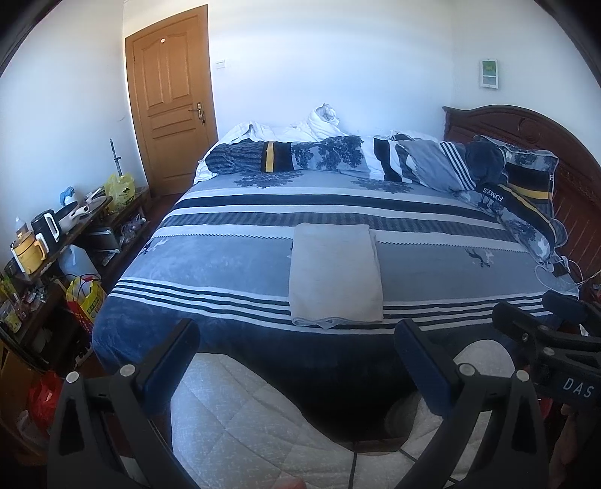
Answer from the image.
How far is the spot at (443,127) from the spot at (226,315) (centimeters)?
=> 259.6 centimeters.
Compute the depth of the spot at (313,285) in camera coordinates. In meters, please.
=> 0.537 meters.
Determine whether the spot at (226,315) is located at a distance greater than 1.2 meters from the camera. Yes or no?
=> No.
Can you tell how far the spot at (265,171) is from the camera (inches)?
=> 49.5 inches.
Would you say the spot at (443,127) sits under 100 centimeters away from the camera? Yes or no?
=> No.
